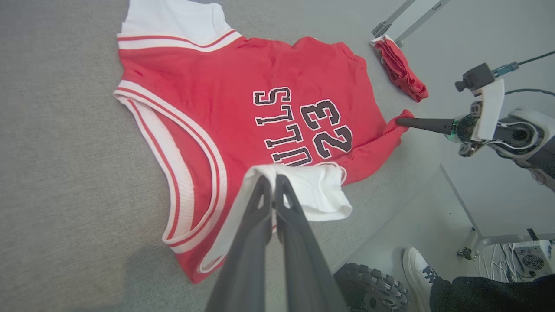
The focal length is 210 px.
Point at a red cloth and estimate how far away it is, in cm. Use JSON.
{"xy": [403, 78], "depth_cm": 49.2}
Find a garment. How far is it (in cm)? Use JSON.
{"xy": [241, 103], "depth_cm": 25.7}
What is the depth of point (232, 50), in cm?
27.6
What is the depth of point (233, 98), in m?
0.253
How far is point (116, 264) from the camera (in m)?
0.160
